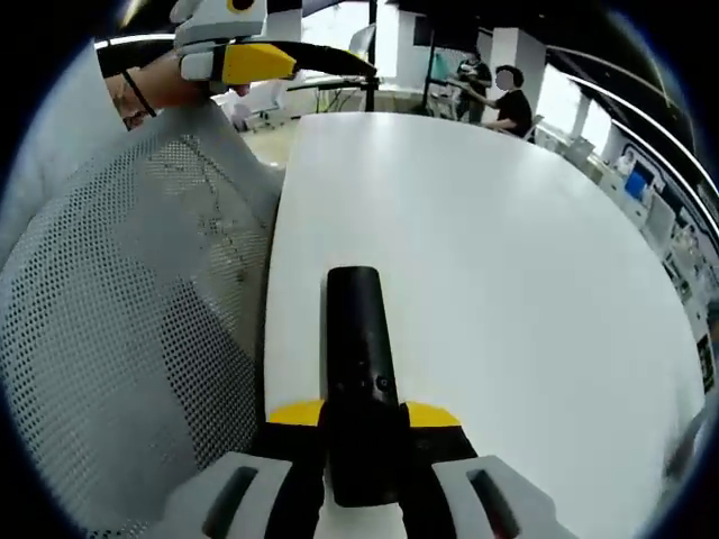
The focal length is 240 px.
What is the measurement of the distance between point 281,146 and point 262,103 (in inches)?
58.66

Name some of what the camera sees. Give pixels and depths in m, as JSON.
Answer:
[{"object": "black remote control", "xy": [357, 337], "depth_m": 0.125}, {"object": "white table", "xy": [506, 258], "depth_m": 0.201}]

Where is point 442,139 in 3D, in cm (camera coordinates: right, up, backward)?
(18.3, 33.7, -43.8)

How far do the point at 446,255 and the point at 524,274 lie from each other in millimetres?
83

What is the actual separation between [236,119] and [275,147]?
1622 mm

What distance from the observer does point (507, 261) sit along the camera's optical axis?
0.654 feet

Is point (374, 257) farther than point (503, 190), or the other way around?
point (503, 190)

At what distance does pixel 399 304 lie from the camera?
16.6 centimetres

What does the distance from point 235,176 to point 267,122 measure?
12.696 ft

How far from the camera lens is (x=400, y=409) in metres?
0.102

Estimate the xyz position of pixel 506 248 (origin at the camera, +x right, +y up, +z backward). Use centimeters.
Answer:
(15.0, 4.1, -21.0)

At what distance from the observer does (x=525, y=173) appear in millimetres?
375

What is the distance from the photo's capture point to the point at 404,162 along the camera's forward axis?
0.325 metres

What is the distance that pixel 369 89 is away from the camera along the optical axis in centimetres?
68.1

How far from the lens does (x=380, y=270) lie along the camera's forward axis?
18.5cm

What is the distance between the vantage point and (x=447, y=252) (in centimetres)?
20.1

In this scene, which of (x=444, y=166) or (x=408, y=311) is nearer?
(x=408, y=311)

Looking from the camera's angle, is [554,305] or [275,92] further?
[275,92]
